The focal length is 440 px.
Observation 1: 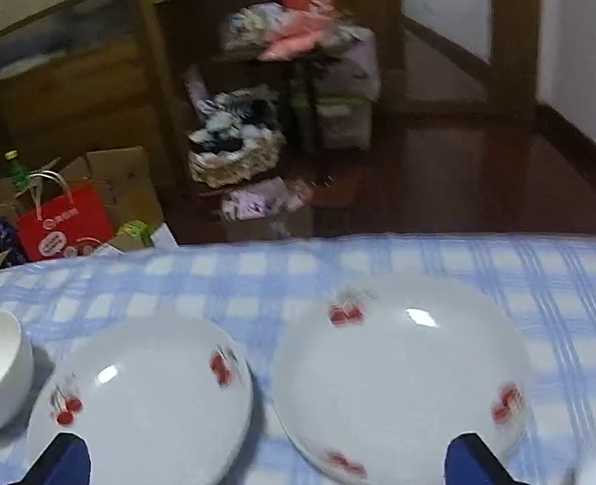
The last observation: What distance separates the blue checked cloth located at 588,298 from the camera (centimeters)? 34.1
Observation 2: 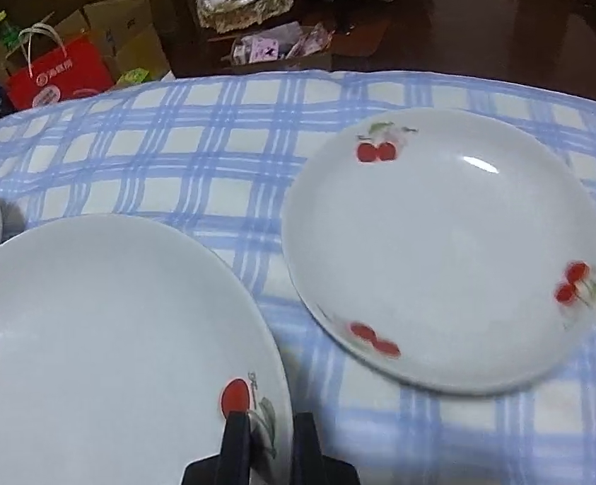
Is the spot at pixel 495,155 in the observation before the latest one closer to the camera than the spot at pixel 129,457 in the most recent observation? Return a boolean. false
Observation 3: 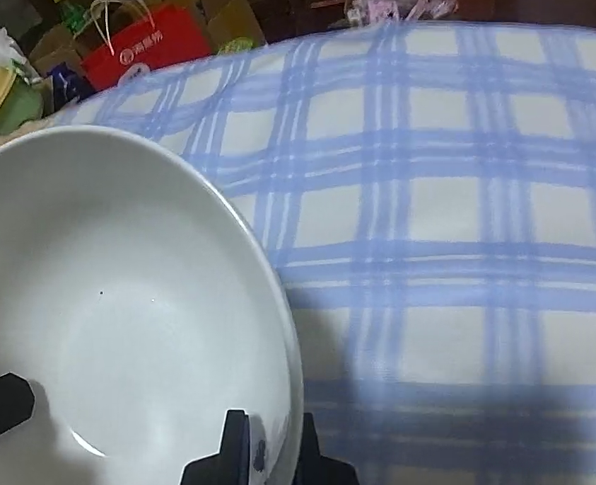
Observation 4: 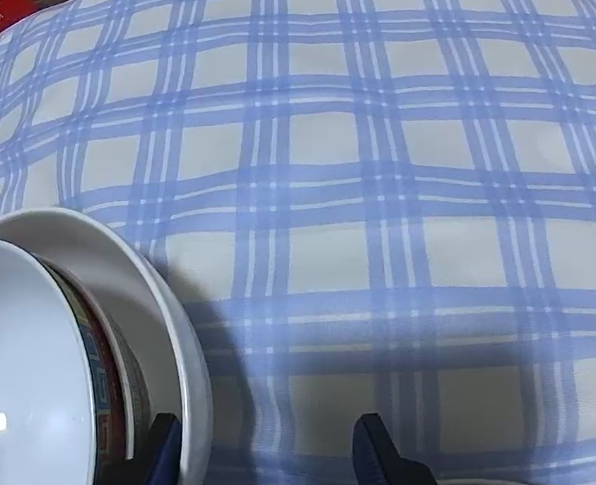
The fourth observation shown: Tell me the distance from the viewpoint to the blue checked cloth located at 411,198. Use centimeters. 16.7
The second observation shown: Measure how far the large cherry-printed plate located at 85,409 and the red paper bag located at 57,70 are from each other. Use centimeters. 96.2
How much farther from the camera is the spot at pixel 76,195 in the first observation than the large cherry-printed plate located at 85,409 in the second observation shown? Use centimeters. 85.0
